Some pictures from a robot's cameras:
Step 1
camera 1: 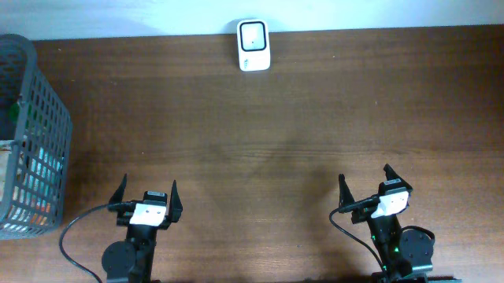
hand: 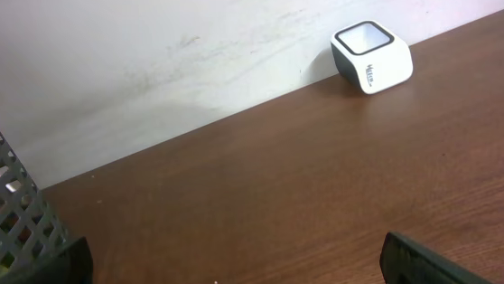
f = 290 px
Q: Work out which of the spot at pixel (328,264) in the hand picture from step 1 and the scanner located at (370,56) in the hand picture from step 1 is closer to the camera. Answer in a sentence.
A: Between the spot at pixel (328,264) in the hand picture from step 1 and the scanner located at (370,56) in the hand picture from step 1, the one more in the foreground is the spot at pixel (328,264) in the hand picture from step 1.
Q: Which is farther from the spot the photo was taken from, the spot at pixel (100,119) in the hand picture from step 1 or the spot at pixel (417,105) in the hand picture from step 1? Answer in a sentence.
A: When the spot at pixel (100,119) in the hand picture from step 1 and the spot at pixel (417,105) in the hand picture from step 1 are compared by camera distance, the farther is the spot at pixel (100,119) in the hand picture from step 1.
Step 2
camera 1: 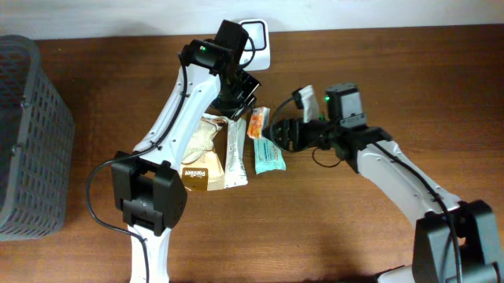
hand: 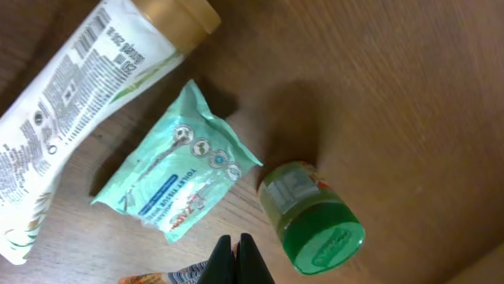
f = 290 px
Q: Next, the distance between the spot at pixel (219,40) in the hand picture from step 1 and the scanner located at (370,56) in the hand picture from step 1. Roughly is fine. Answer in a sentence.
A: The spot at pixel (219,40) in the hand picture from step 1 and the scanner located at (370,56) in the hand picture from step 1 are 27 centimetres apart.
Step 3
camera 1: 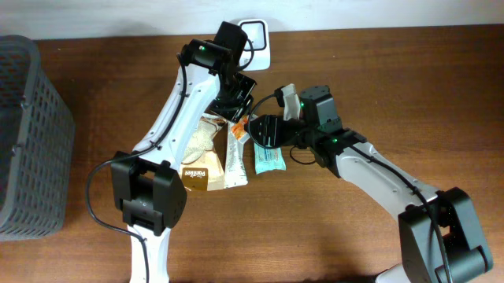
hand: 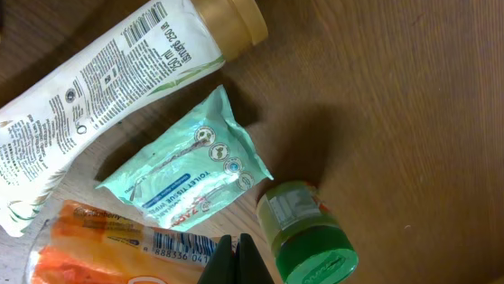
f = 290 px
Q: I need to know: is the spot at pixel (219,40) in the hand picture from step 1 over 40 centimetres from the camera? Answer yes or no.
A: Yes.
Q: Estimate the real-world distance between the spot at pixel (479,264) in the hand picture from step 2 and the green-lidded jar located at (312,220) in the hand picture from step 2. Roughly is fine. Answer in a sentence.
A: The real-world distance between the spot at pixel (479,264) in the hand picture from step 2 and the green-lidded jar located at (312,220) in the hand picture from step 2 is approximately 71 centimetres.
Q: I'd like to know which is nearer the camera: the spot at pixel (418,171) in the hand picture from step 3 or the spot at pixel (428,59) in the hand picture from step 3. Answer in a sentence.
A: Between the spot at pixel (418,171) in the hand picture from step 3 and the spot at pixel (428,59) in the hand picture from step 3, the lens is nearest to the spot at pixel (428,59) in the hand picture from step 3.
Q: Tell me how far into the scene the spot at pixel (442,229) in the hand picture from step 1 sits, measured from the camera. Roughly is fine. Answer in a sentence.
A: From the lens, the spot at pixel (442,229) in the hand picture from step 1 is about 26 centimetres away.
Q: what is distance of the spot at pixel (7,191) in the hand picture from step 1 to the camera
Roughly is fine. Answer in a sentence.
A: Measured from the camera, the spot at pixel (7,191) in the hand picture from step 1 is 30 centimetres away.
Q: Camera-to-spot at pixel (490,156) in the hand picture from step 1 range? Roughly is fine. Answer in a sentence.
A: The photo places the spot at pixel (490,156) in the hand picture from step 1 at a depth of 31 centimetres.
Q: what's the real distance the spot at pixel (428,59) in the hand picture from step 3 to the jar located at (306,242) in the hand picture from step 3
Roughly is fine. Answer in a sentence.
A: The estimated distance from the jar located at (306,242) in the hand picture from step 3 to the spot at pixel (428,59) in the hand picture from step 3 is 19 centimetres.
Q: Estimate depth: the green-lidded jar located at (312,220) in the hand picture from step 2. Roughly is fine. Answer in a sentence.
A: The range from the camera to the green-lidded jar located at (312,220) in the hand picture from step 2 is 23 centimetres.
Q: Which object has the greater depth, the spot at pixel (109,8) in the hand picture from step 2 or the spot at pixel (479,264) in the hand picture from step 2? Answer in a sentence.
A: When the spot at pixel (109,8) in the hand picture from step 2 and the spot at pixel (479,264) in the hand picture from step 2 are compared by camera distance, the farther is the spot at pixel (479,264) in the hand picture from step 2.
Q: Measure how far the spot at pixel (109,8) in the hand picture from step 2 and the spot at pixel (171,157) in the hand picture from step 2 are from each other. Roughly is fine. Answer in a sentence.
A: The segment joining the spot at pixel (109,8) in the hand picture from step 2 and the spot at pixel (171,157) in the hand picture from step 2 has a length of 10 centimetres.
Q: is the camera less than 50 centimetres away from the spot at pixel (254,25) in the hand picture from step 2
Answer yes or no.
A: Yes.
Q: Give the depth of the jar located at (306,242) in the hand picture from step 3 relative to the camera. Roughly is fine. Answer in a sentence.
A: The estimated depth of the jar located at (306,242) in the hand picture from step 3 from the camera is 24 centimetres.
